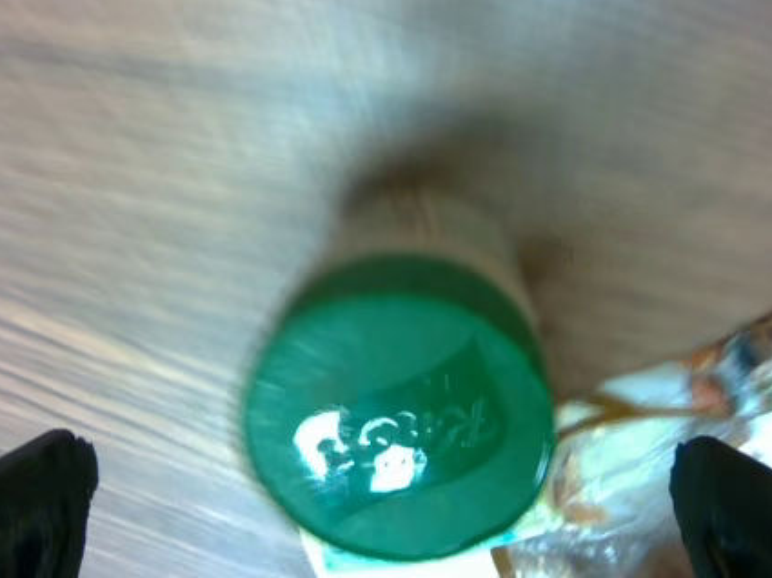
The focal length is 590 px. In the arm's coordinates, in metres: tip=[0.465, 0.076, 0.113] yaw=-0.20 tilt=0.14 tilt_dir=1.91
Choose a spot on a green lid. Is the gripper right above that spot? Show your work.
Green lid: at (398, 426)
Going straight down, the gripper lands at: (404, 389)
Offset right in the image: about -0.001 m
Offset up in the image: about -0.008 m
Image right, in the arm's axes = (cos(yaw), sin(yaw)) = (cos(-0.20), sin(-0.20)) = (0.980, -0.199)
Image up, in the arm's axes = (-sin(yaw), cos(yaw)) = (0.199, 0.980)
Move = offset right * image right + offset up * image up = -0.001 * (0.980, -0.199) + (-0.008) * (0.199, 0.980) = (-0.003, -0.008) m
New position = tip + move = (0.465, 0.076) + (-0.003, -0.008) = (0.462, 0.068) m
Length of the move = sqrt((-0.003)^2 + (-0.008)^2) = 0.009 m
Lined up (within 0.02 m)? 0.009 < 0.02, so yes
